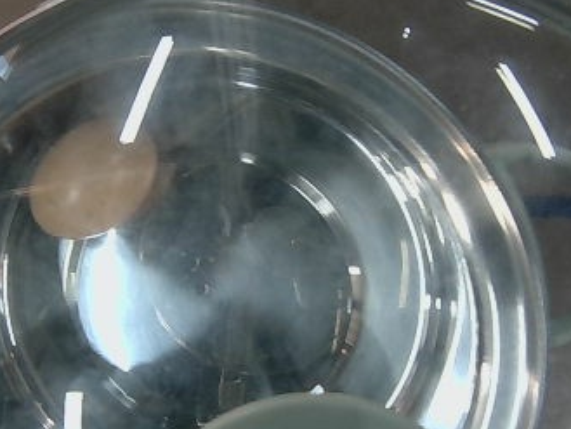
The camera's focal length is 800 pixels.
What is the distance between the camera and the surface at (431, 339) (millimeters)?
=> 285 mm
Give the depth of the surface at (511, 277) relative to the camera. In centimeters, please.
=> 26.1 cm
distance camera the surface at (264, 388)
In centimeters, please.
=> 29.5 cm
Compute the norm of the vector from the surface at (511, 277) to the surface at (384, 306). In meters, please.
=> 0.048 m
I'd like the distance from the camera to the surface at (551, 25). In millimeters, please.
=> 180 mm
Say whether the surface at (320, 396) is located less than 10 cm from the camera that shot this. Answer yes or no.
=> no
